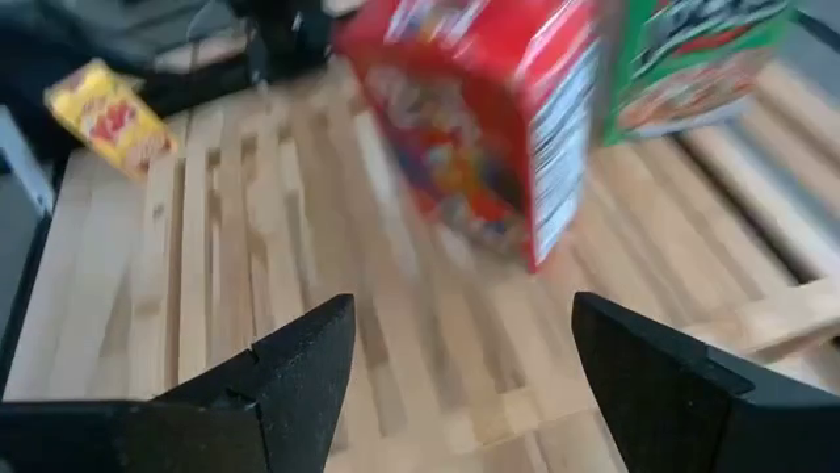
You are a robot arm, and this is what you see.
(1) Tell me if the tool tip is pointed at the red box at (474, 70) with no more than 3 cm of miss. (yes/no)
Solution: no
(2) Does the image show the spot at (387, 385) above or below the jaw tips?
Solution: below
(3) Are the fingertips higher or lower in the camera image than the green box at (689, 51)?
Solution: lower
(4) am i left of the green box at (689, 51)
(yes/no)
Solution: yes
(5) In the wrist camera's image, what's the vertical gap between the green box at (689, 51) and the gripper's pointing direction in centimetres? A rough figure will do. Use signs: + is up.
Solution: 7
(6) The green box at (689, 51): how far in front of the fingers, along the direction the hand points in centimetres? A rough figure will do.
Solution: 11
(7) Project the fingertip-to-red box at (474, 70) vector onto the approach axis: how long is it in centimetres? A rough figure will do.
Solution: 3
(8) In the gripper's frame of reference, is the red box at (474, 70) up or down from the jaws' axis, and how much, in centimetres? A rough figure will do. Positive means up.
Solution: 6
